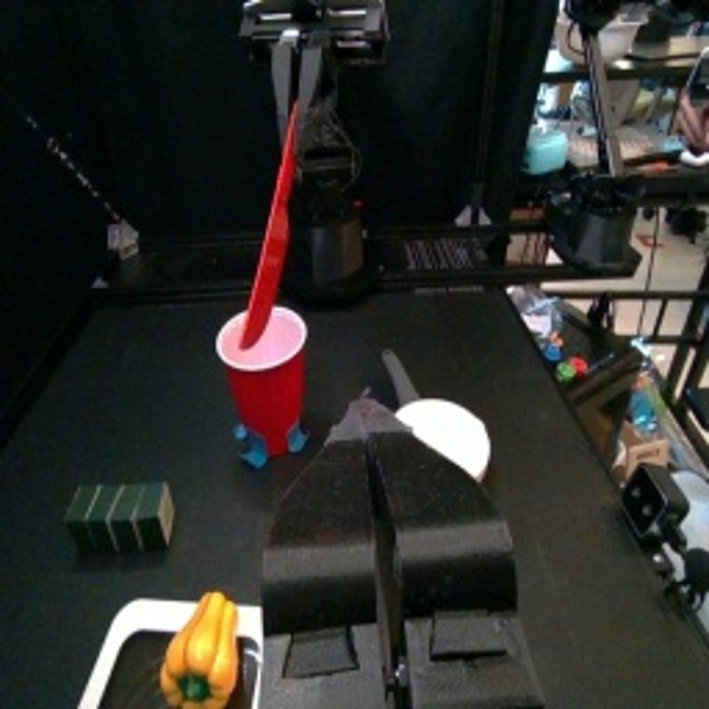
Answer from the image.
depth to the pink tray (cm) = not found
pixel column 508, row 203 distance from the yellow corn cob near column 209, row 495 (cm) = no yellow corn cob in view
estimated depth of pixel column 666, row 483 (cm) = 39.6
measured distance pixel column 596, row 577 to pixel column 569, row 533 (cm) = 3.8
camera range gap pixel column 206, row 325 over the cup near column 267, row 378 (cm) = 22.0
